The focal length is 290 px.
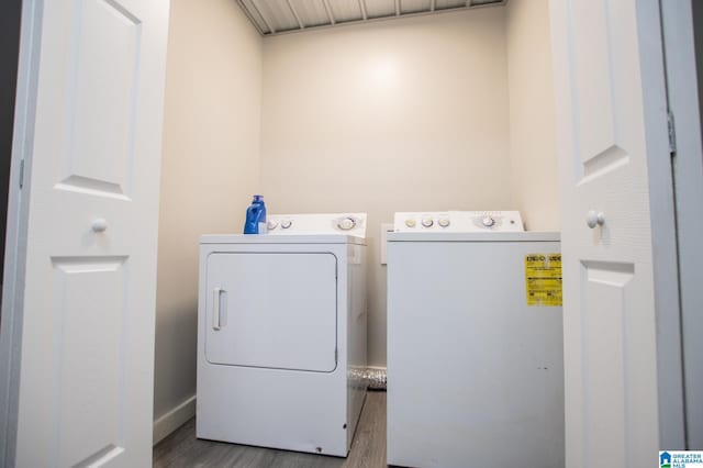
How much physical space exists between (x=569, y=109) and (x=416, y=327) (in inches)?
34.9

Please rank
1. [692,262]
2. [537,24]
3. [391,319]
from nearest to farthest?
[692,262] → [391,319] → [537,24]

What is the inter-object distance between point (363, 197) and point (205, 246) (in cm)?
115

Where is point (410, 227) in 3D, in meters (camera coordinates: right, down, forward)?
(0.39, -0.04, 1.93)

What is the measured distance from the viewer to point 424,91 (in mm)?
2150

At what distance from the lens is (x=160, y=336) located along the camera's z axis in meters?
1.42

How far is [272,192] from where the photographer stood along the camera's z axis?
2.34 metres

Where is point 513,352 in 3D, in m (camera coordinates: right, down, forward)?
(0.62, 0.45, 1.13)

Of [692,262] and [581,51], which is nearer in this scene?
[692,262]

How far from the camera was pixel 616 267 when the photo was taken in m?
0.61

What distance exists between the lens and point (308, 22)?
2275mm

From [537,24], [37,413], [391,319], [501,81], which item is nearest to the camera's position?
[37,413]

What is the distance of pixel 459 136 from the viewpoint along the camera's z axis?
2094 mm

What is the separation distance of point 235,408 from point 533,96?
7.15 ft

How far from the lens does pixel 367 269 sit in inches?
80.7

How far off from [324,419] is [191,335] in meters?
0.88

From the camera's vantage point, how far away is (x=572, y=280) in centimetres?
78

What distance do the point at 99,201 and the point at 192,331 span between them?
1.06m

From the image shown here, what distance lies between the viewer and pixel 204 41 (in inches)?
69.2

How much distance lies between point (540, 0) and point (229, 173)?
6.54ft

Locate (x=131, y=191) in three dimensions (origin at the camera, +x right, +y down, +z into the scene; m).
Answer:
(-0.67, -0.13, 0.90)

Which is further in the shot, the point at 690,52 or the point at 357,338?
the point at 357,338

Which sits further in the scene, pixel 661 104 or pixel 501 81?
pixel 501 81
